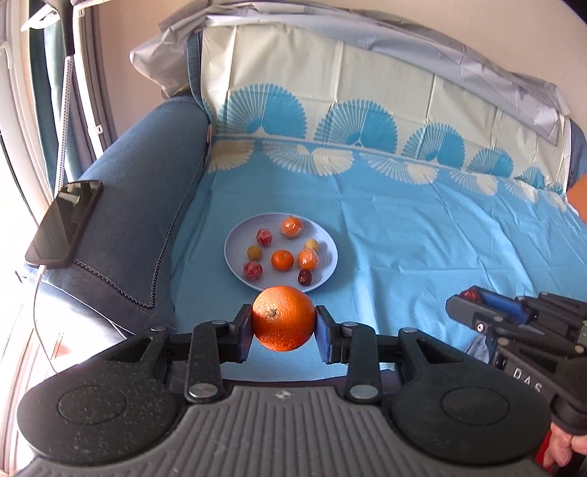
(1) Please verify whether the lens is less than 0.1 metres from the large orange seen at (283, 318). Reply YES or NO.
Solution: NO.
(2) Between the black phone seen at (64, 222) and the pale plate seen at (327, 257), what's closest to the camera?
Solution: The black phone.
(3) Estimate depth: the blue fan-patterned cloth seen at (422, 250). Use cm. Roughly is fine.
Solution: 54 centimetres.
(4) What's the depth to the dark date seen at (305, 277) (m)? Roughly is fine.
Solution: 0.44 metres.
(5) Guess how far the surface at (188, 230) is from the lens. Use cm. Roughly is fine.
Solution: 52 centimetres.
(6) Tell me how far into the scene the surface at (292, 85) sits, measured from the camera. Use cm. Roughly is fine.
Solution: 69 centimetres.
